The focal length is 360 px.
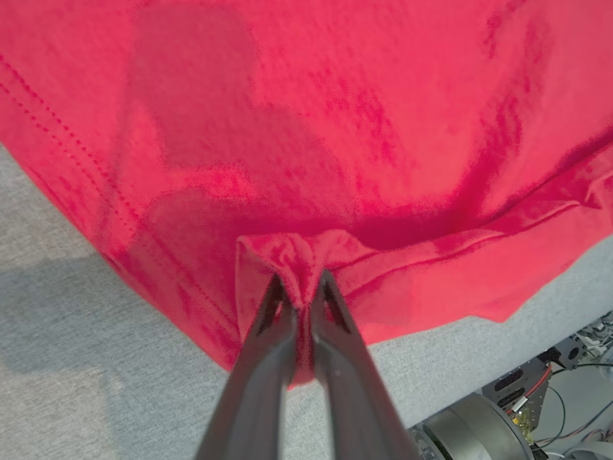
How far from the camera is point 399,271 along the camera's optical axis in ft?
0.49

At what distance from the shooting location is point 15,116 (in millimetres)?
109

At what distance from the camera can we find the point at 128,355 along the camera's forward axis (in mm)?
146

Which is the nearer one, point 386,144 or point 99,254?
point 99,254

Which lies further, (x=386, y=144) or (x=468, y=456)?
(x=468, y=456)

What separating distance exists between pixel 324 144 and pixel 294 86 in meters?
0.02

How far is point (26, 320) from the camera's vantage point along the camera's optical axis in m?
0.13

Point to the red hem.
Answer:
[301,265]

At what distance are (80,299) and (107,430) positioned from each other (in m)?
0.07

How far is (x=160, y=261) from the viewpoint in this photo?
0.13m

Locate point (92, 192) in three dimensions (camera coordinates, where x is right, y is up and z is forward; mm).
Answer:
(-71, 13, 121)

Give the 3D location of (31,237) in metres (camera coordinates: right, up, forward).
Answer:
(-0.094, -0.003, 0.123)

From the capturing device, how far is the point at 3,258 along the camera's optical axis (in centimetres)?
12.1

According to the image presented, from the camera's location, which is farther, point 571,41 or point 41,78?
point 571,41

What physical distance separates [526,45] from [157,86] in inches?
6.17

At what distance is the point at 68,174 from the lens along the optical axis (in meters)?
0.12

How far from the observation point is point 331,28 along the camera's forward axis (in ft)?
0.43

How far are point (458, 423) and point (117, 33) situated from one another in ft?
1.68
